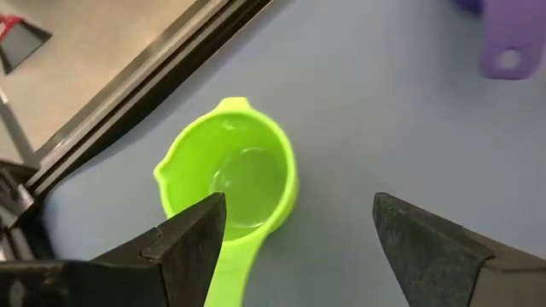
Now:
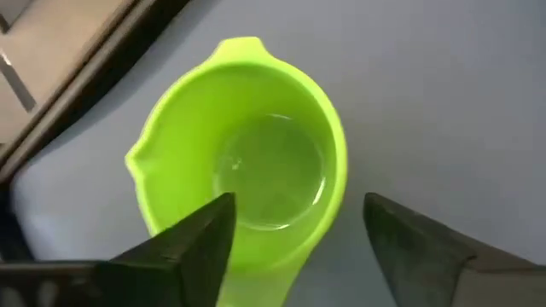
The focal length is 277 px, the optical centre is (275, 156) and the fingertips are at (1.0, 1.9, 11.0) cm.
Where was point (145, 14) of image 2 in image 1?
[160, 83]
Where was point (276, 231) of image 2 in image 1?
[250, 228]
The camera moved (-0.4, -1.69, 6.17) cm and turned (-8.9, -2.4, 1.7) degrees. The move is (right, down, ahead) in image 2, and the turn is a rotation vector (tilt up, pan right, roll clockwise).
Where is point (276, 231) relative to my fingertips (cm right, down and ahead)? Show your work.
Match in image 1: (250, 228)
Lens distortion: small
Without the rotation = (250, 228) rotated by (8.9, 2.4, -1.7) degrees = (264, 184)
Disparity in y = 184 - 231 = -47 px
Pixels from centre = 184 - 156 = 28 px
Depth = (focal length * move down - pixels from centre * move ahead) / disparity = (277 * (-1.69) - 28 * 6.17) / (-47) = (-468.13 - 172.76) / (-47) = -640.89 / (-47) = 13.6 cm
Right of the camera = (x - centre x) * depth / focal length = (276 - 275) * 13.6 / 277 = 0.0 cm
Down from the camera = (y - centre y) * depth / focal length = (231 - 156) * 13.6 / 277 = 3.7 cm
From the fingertips = (right, down, depth) - fingertips = (0.0, 3.7, 13.6) - (1.0, 1.9, 11.0) = (-1.0, 1.8, 2.6) cm
Would closing now pinch that exact spot? no
